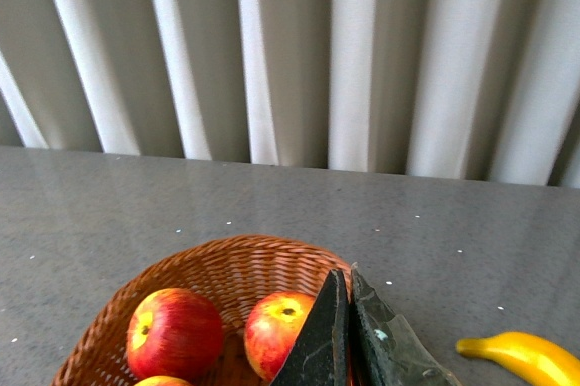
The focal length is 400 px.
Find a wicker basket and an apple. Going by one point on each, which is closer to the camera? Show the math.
Wicker basket: pixel (234, 271), depth ~ 39.2 cm
Apple: pixel (174, 334), depth ~ 28.2 cm
Compare the depths: 28.2 < 39.2
Closer: apple
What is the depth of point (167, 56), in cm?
56.8
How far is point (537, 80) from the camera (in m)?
0.522
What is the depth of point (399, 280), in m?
0.447
